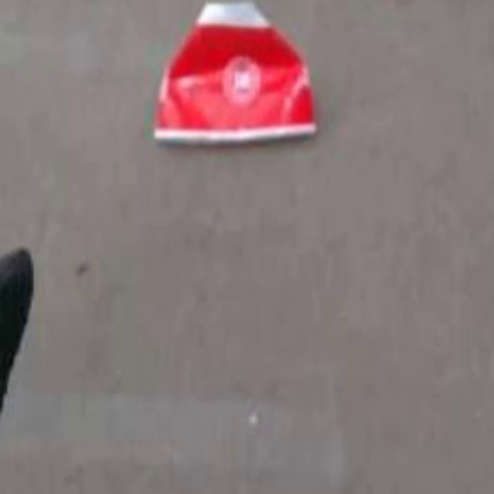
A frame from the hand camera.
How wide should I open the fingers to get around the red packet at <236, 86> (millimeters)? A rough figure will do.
144 mm
